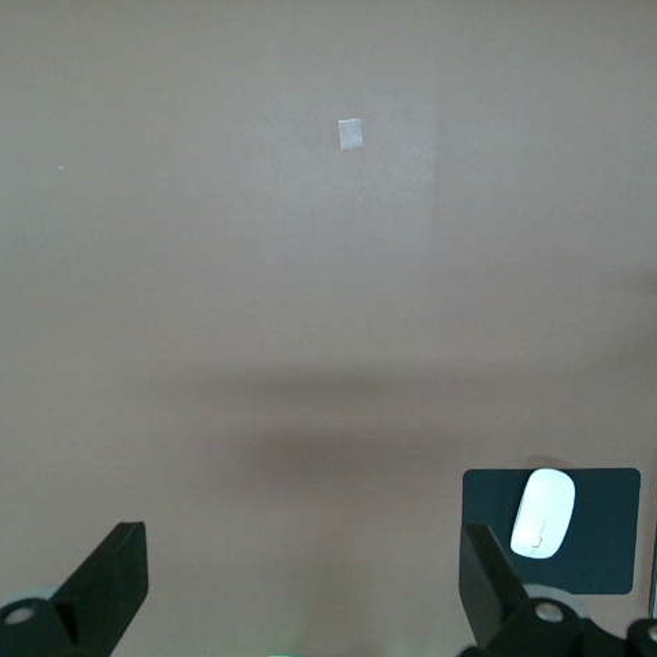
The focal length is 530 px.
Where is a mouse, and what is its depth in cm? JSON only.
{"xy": [544, 513], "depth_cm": 61.1}
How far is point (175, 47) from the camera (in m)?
0.562
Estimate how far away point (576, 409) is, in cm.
60.9
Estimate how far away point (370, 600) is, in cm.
65.7
